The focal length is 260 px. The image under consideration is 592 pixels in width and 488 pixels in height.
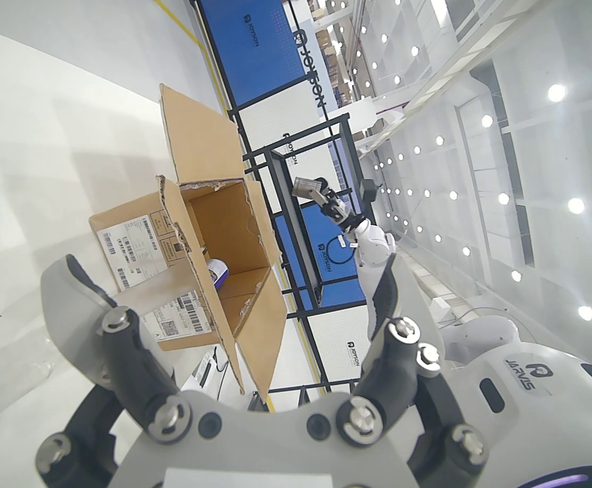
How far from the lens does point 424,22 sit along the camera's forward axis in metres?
3.872

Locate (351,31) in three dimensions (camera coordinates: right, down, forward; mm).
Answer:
(1104, -4138, 4964)

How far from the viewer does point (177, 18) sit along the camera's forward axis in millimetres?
2396

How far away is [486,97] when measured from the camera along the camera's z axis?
13.176ft

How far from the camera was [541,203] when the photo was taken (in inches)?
148.72

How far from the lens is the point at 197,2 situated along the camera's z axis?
2.916m

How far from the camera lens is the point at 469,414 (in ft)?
1.374

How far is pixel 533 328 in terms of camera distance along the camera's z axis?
4.228m

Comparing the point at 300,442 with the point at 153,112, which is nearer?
the point at 300,442

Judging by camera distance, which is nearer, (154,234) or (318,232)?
(154,234)

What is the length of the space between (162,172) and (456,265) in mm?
6236

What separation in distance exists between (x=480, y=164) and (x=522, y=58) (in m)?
1.587

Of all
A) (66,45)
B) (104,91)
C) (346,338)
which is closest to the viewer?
(104,91)

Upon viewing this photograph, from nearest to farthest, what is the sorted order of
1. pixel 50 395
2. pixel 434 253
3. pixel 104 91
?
pixel 50 395 < pixel 104 91 < pixel 434 253

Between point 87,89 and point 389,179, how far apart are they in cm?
663.1

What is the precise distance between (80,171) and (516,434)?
725 mm

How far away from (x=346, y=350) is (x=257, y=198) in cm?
345.1

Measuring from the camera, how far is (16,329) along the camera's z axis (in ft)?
0.717

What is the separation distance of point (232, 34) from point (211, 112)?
11.520 feet

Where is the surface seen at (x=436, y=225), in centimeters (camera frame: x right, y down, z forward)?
(304.7, -41.1, 585.2)

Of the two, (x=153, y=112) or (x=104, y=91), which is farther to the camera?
(x=153, y=112)

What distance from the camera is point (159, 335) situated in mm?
366

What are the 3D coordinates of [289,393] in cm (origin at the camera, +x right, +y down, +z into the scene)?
(-6.7, 152.3, 257.1)
